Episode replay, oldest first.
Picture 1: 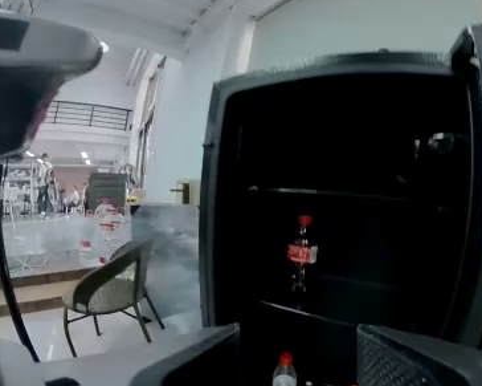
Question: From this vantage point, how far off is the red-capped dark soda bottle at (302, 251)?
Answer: About 0.37 metres.

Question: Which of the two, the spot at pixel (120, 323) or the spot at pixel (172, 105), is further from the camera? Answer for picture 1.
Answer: Probably the spot at pixel (172, 105).

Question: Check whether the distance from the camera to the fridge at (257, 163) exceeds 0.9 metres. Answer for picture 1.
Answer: nope

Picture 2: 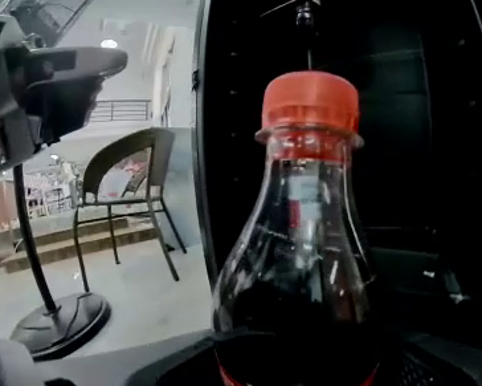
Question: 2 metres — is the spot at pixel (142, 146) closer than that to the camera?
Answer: yep

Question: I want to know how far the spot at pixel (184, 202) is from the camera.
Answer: Maybe 1.48 metres.

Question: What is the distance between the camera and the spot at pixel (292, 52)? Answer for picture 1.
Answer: About 1.44 metres.

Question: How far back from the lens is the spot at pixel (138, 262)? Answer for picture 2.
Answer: Somewhere near 1.21 metres.

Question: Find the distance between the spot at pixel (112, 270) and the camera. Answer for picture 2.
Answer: 1.10 metres from the camera.

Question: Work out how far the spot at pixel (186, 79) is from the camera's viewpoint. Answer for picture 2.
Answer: The depth is 2.80 metres.

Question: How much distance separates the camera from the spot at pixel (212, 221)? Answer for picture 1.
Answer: I'd say 0.32 metres.

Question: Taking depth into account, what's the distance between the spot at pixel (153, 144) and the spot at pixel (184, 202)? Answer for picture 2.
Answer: Somewhere around 0.62 metres.

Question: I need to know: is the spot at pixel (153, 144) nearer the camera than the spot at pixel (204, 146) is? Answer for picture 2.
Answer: nope

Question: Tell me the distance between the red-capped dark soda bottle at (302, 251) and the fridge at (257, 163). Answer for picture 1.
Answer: Best guess: 0.19 metres.

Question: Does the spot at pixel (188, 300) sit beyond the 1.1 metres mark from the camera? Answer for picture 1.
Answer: yep

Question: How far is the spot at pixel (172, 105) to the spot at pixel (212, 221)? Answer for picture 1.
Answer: Estimated: 2.98 metres.

